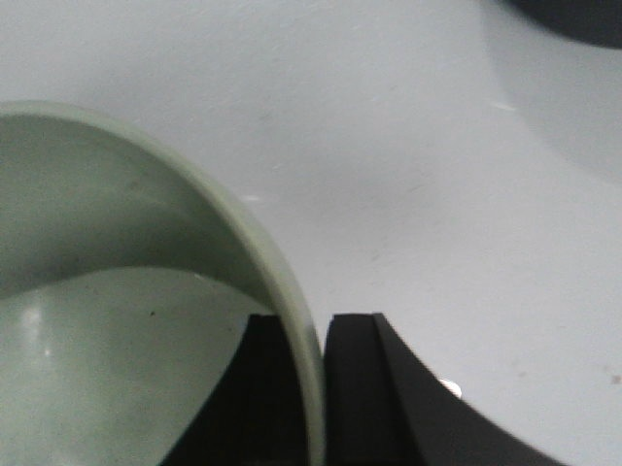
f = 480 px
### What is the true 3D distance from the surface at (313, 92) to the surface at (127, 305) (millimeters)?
That's roughly 132 mm.

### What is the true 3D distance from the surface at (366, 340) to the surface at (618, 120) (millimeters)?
That's roughly 202 mm.

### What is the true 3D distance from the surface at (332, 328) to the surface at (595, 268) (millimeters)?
That's roughly 180 mm.

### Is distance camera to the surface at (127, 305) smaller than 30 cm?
yep

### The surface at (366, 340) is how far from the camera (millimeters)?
Roughly 104 mm from the viewpoint.

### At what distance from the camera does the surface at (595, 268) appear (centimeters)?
Roughly 23.1 cm.

